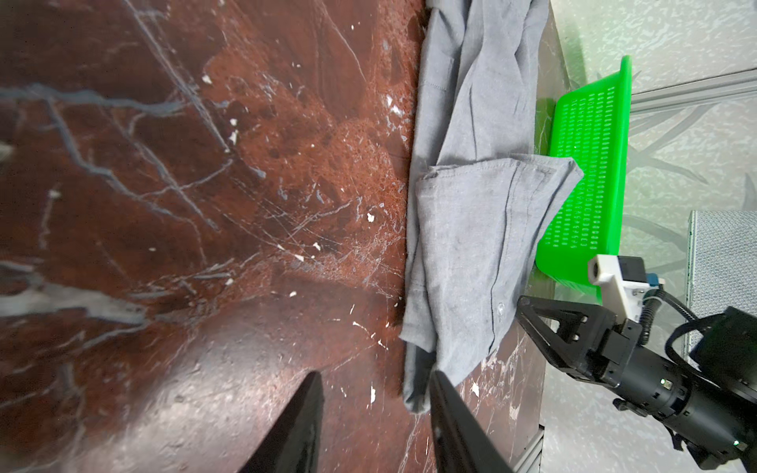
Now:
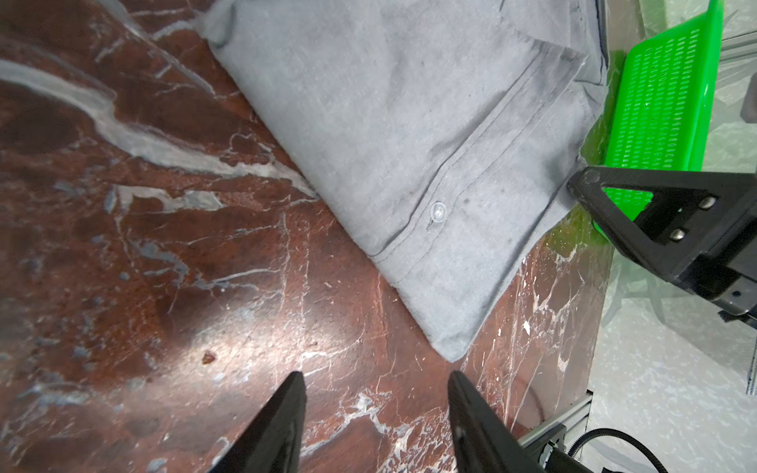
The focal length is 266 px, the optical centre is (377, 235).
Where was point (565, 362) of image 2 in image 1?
[517, 408]
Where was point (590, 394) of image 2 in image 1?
[542, 429]
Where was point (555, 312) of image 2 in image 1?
[504, 362]
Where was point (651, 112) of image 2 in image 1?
[580, 159]
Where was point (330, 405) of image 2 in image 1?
out of view
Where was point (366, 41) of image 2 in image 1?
moved
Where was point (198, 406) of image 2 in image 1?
out of view
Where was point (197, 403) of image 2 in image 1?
out of view
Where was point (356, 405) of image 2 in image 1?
out of view
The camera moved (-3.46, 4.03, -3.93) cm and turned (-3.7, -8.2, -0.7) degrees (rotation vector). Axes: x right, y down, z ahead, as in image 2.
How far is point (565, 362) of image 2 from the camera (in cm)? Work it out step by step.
Same point in image 1: (517, 408)
Lens distortion: small, but non-square pixels can throw off triangulation
Estimated depth ≈ 47.0 cm
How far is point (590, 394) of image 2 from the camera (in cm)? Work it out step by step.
Same point in image 1: (542, 429)
Lens distortion: small, but non-square pixels can throw off triangulation
Estimated depth ≈ 61.9 cm
